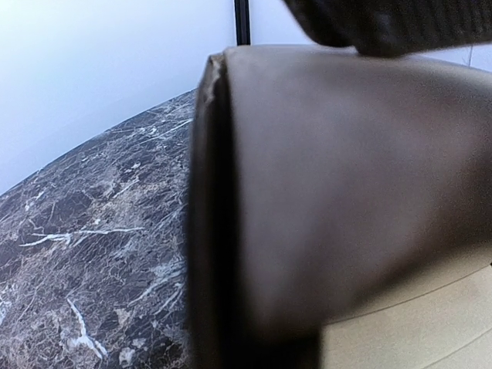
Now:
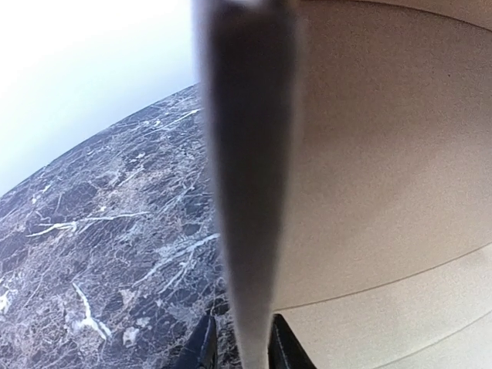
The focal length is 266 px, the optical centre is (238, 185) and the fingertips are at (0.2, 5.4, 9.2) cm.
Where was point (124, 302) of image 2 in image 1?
[120, 321]
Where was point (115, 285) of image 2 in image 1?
[110, 303]
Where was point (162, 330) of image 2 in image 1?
[158, 351]
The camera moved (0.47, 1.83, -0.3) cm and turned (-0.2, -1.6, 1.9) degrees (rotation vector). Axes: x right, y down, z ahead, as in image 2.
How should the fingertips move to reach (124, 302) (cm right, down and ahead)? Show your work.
In image 1: (120, 321)
Lens distortion: too large to triangulate
Depth ≈ 18.4 cm
Right of the camera ≈ -9.1 cm
Down from the camera ≈ 9.3 cm
Offset = (right, down, depth) - fingertips = (-9.1, 9.3, 18.4) - (0.2, 5.4, 9.2) = (-9.3, 3.9, 9.2) cm
Would closing now pinch that exact spot? no
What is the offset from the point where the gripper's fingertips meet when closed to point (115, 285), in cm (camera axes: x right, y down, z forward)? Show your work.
In image 1: (110, 303)
Lens distortion: too large to triangulate
Depth ≈ 19.7 cm
Right of the camera ≈ -10.4 cm
Down from the camera ≈ 8.4 cm
Offset = (right, down, depth) - fingertips = (-10.4, 8.4, 19.7) - (0.2, 5.4, 9.2) = (-10.6, 3.0, 10.5) cm
Would closing now pinch that exact spot? no
